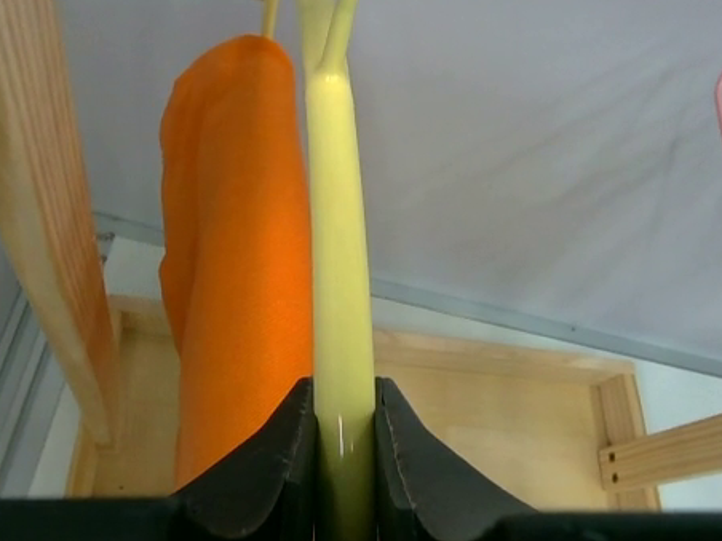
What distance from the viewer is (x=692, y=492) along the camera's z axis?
70.7 centimetres

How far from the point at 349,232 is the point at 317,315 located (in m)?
0.019

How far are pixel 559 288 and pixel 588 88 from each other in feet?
0.958

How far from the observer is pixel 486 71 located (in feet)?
1.595

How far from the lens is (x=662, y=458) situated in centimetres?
60.1

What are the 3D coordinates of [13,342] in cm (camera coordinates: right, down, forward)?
(-34.3, 7.1, 59.8)

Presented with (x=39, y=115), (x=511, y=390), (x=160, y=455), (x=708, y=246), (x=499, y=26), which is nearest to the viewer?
(x=39, y=115)

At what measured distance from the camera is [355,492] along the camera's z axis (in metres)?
0.109

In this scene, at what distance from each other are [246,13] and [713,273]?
0.546 m

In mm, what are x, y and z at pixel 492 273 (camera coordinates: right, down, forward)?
(149, 5, 715)

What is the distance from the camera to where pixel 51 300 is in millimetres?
238

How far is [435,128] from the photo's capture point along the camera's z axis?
1.767 ft

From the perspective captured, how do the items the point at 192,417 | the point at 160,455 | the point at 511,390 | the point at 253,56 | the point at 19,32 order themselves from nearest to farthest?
the point at 19,32 → the point at 192,417 → the point at 253,56 → the point at 160,455 → the point at 511,390

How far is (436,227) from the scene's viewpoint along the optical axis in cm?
65.1

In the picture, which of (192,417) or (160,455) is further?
(160,455)

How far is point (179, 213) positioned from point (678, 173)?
457 mm

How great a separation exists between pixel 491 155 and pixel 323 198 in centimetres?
45.4

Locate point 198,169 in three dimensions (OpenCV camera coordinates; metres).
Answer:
(-0.073, -0.045, 0.284)

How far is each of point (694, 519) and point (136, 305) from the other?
0.597 meters

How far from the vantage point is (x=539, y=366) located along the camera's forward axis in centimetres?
69.4

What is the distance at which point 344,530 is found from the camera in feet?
0.349

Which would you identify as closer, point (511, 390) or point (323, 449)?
point (323, 449)
